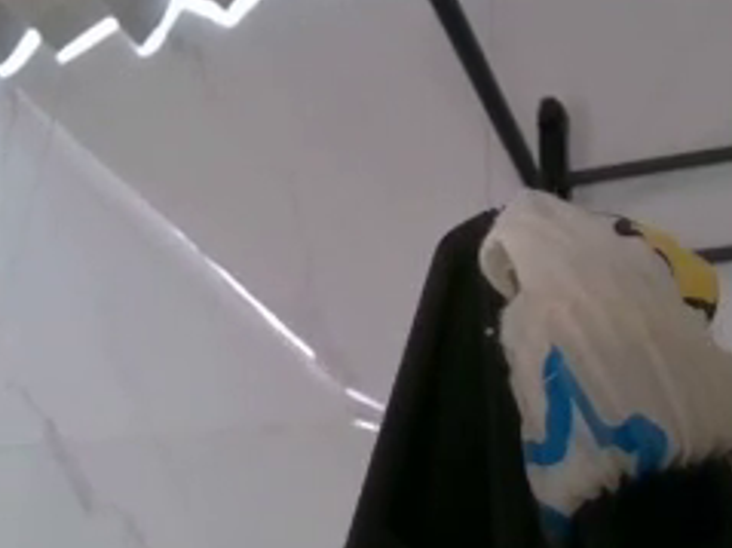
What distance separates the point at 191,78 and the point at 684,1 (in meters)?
0.780

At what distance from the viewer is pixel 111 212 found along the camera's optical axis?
158.4 centimetres

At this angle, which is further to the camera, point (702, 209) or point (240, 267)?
point (240, 267)

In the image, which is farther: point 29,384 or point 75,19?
point 75,19

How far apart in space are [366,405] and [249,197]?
1.308 feet

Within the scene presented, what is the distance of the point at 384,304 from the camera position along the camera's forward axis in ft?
4.385

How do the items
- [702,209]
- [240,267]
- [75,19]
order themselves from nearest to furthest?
[702,209] < [240,267] < [75,19]

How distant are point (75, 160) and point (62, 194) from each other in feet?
0.204

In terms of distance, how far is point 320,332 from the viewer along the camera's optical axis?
1.354 m

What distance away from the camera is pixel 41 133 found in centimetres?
171.5

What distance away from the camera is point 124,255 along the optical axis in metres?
1.538

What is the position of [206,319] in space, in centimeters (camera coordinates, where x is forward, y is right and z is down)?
(143.3, -22.2, 6.5)

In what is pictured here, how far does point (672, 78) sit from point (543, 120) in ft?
0.605

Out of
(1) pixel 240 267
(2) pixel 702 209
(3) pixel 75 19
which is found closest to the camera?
(2) pixel 702 209

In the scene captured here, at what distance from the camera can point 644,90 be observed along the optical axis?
1.331m

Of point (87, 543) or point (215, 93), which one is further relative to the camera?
point (215, 93)

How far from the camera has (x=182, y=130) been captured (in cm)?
160.1

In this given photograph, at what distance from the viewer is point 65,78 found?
174.5 cm

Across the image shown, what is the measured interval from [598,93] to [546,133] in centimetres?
10.2

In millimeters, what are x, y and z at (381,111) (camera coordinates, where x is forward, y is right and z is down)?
(1470, 26, -239)

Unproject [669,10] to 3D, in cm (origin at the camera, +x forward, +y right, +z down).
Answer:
(136.6, 42.7, -36.9)

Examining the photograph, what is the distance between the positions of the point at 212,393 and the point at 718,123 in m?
0.764

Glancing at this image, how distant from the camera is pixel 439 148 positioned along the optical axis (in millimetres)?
1405
